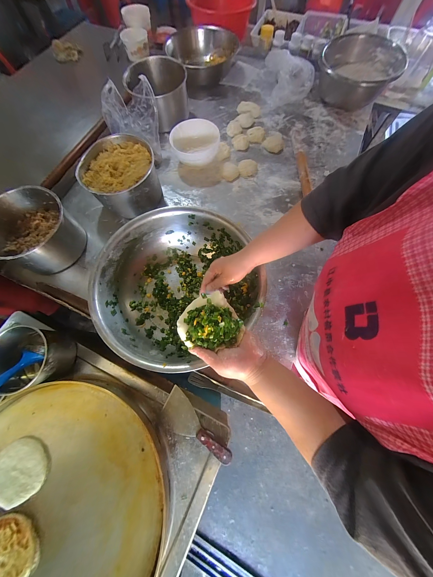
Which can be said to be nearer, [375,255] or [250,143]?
[375,255]

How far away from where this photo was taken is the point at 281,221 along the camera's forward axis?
0.377 m

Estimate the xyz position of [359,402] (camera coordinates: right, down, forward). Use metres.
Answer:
(0.166, 0.133, 0.227)

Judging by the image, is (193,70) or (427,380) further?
(193,70)

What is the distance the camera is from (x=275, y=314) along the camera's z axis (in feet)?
1.705

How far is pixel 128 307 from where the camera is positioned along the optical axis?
1.634ft

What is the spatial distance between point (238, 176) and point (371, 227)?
529 millimetres

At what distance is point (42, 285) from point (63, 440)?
1.268 feet

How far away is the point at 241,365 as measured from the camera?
0.307 m

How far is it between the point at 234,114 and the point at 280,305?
2.604 ft

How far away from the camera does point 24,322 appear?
0.605m

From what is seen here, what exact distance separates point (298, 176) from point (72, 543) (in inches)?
43.36

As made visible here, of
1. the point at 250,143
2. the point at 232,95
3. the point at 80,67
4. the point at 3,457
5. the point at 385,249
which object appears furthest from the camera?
the point at 80,67

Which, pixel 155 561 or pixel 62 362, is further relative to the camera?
pixel 62 362

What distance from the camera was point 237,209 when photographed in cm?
62.7

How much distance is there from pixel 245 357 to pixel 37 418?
0.557m

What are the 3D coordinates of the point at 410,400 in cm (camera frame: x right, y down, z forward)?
(16.5, 9.5, 16.6)

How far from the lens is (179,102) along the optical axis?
2.216ft

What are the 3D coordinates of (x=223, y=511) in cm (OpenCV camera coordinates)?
(3.6, 109.6, 95.9)

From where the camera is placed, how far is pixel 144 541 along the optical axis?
1.317 ft

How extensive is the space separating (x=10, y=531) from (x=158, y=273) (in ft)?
2.042

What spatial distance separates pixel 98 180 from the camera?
554 millimetres

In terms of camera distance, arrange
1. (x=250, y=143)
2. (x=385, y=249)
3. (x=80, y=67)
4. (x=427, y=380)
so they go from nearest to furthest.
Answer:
(x=427, y=380) < (x=385, y=249) < (x=250, y=143) < (x=80, y=67)
